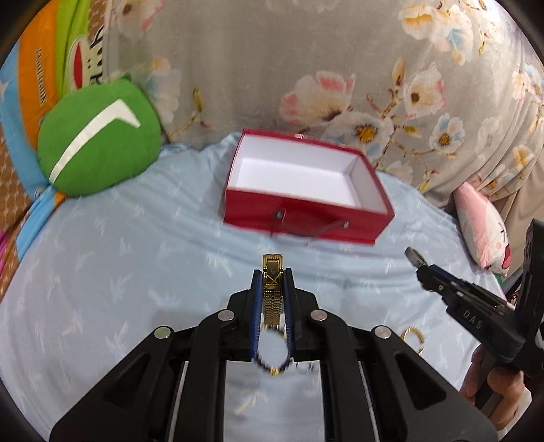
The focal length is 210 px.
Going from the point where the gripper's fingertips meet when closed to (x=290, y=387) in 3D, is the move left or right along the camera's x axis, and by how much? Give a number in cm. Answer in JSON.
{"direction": "right", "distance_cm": 2.3}

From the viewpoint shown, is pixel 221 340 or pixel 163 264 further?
pixel 163 264

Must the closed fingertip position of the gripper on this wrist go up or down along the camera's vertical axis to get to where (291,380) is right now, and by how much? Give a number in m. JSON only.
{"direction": "down", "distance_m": 0.163}

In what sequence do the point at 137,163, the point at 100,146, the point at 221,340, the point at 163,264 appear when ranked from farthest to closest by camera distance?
1. the point at 137,163
2. the point at 100,146
3. the point at 163,264
4. the point at 221,340

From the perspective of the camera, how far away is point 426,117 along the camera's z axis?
44.4 centimetres

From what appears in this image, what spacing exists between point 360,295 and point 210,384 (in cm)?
33.7

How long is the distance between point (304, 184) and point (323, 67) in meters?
0.302

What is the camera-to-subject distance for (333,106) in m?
0.472

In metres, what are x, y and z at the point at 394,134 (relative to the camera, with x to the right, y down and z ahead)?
(0.375, -0.262, 0.518)

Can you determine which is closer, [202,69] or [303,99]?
[202,69]

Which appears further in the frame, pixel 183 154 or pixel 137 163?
pixel 183 154

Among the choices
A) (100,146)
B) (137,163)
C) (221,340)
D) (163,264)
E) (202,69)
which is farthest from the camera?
(137,163)

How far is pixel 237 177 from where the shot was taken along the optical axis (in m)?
0.485

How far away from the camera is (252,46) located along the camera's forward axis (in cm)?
34.9

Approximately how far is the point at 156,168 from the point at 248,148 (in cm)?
24.5

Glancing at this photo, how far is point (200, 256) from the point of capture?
320 millimetres

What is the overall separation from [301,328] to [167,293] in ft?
0.839

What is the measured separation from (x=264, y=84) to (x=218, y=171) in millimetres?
245

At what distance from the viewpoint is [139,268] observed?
0.900ft

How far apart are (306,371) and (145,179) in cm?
50.2

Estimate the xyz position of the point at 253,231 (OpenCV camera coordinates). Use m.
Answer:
(-0.033, 0.019, 0.382)

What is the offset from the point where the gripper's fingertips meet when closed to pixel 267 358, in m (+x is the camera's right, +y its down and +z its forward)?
(-0.006, 0.139, 0.093)

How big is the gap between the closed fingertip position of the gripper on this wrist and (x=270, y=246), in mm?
233

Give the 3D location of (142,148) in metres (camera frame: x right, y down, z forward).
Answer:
(-0.326, -0.183, 0.433)

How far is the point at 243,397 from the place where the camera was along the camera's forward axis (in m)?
0.178

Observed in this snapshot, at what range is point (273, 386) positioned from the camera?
0.195 meters

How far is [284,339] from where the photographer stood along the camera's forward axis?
0.248m
